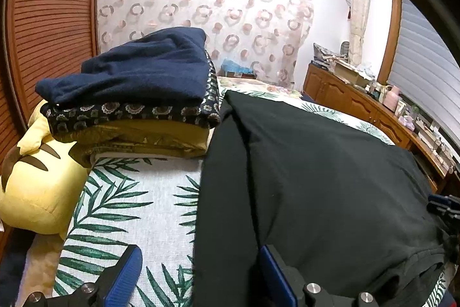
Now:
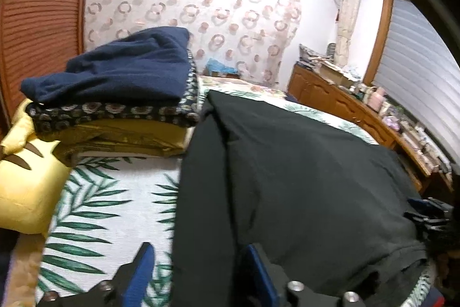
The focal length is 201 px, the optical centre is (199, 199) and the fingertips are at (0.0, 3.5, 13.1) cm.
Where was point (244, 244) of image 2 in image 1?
[261, 246]
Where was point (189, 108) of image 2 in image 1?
[210, 109]
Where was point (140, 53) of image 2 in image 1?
[156, 54]
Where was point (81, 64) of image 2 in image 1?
[97, 65]
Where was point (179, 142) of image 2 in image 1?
[200, 143]
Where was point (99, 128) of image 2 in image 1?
[118, 128]
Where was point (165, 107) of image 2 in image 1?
[186, 107]
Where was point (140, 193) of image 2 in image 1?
[161, 195]
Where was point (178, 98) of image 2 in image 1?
[199, 99]
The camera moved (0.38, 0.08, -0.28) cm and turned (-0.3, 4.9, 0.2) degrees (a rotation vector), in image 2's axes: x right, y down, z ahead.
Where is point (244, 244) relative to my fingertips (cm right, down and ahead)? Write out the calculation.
In image 1: (261, 246)
Lens distortion: small
With the camera's turn undone = (261, 246) rotated by (0.3, -4.9, -0.2) degrees = (243, 244)
Disparity in x = 243 - 244 = -1 px, too small to triangulate
Estimated depth ≈ 12.9 cm
Right of the camera = (x - centre x) * depth / focal length = (244 - 199) * 12.9 / 201 = 2.9 cm
Down from the camera = (y - centre y) * depth / focal length = (244 - 199) * 12.9 / 201 = 2.9 cm
From the fingertips = (right, down, depth) - fingertips = (2.9, 2.9, 12.9) - (0.0, 3.5, 13.1) = (2.9, -0.6, -0.2) cm
Would closing now pinch that exact spot? maybe
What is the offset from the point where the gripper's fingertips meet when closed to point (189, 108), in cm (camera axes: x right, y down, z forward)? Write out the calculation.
In image 1: (210, 109)
Lens distortion: small
With the camera's turn undone = (210, 109) rotated by (0.3, -4.9, -0.2) degrees = (192, 108)
Disparity in x = 192 - 189 = 3 px, too small to triangulate
Estimated depth ≈ 15.6 cm
Right of the camera ≈ -0.9 cm
Down from the camera ≈ -7.6 cm
From the fingertips = (right, down, depth) - fingertips = (-0.9, -7.6, 15.6) - (0.0, 3.5, 13.1) = (-0.9, -11.1, 2.5) cm
Would closing now pinch that exact spot? no
